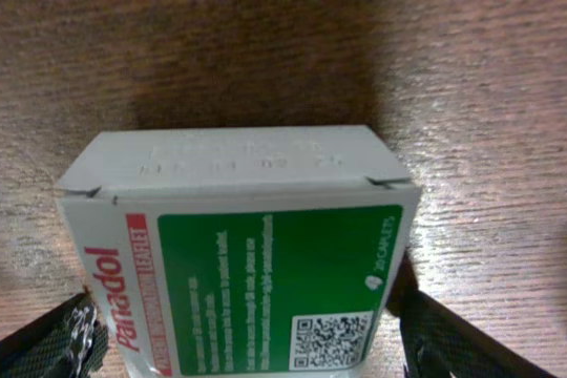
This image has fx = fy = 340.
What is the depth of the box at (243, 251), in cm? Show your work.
Actual size ≈ 4.7 cm
Edges: (78, 251), (402, 251)
Size in pixels = 402 - 78 = 324 px
Depth = focal length · actual size / size in pixels = 340 · 4.7 / 324 = 4.9 cm
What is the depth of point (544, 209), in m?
0.078
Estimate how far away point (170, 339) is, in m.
0.057
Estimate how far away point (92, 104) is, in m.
0.066
